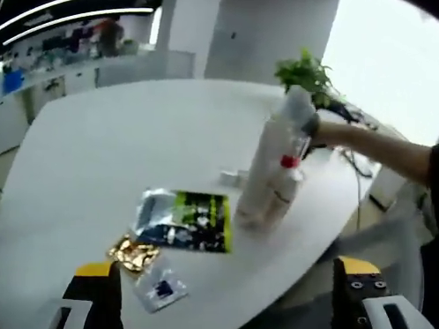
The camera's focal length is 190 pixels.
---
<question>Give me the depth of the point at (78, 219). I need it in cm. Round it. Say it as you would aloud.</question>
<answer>twenty-four centimetres</answer>
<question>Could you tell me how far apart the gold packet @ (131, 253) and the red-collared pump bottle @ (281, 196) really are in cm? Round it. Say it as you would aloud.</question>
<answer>twenty-three centimetres</answer>
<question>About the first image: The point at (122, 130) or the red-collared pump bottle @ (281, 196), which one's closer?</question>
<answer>the red-collared pump bottle @ (281, 196)</answer>
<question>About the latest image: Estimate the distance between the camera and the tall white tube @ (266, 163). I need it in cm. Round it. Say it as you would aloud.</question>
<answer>twenty-three centimetres</answer>
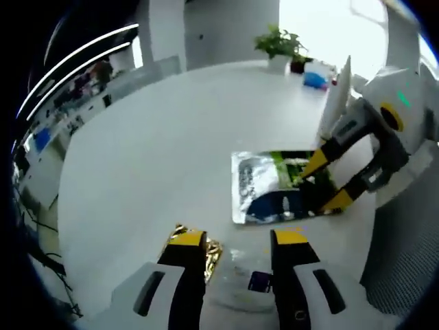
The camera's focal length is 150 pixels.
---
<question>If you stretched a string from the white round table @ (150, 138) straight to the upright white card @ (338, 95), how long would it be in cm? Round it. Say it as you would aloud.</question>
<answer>thirty-six centimetres</answer>
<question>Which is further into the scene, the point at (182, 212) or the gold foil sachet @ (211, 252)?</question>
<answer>the point at (182, 212)</answer>
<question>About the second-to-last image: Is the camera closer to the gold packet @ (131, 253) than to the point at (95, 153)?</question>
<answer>yes</answer>
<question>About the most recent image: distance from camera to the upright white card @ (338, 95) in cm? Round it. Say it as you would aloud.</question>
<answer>fifteen centimetres</answer>
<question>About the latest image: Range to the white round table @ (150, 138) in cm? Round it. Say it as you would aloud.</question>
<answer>twenty-eight centimetres</answer>
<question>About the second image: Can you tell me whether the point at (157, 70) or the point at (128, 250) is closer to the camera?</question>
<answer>the point at (128, 250)</answer>
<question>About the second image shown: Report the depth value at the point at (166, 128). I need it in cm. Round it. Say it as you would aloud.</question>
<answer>thirty centimetres</answer>
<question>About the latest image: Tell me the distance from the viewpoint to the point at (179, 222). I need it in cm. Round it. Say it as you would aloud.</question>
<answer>sixteen centimetres</answer>
